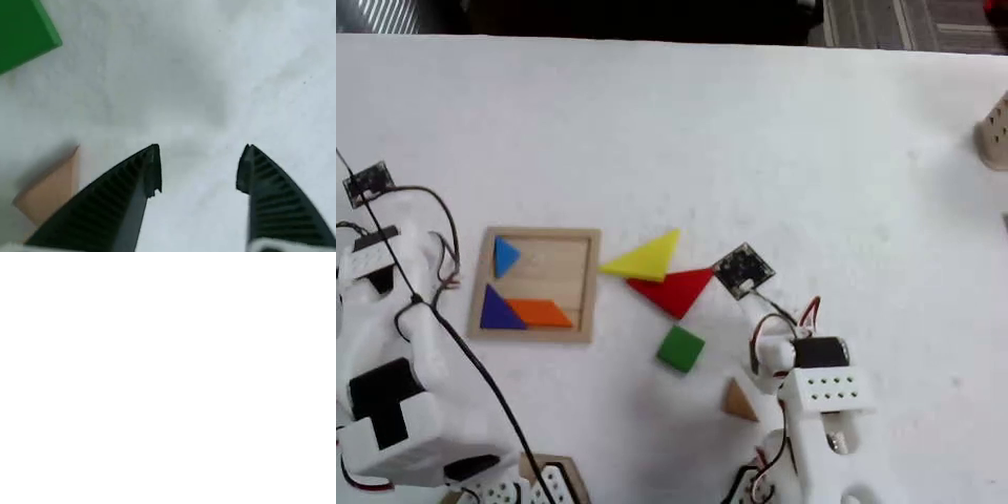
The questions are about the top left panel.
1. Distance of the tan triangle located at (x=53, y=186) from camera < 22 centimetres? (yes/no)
Yes.
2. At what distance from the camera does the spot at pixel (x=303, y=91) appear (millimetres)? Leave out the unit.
131
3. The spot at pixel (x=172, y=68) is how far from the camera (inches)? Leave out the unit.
4.9
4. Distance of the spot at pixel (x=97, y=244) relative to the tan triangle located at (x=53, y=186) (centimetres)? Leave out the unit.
5.3
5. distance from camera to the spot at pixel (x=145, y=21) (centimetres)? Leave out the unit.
12.0
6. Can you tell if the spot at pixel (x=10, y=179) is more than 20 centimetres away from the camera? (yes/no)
No.
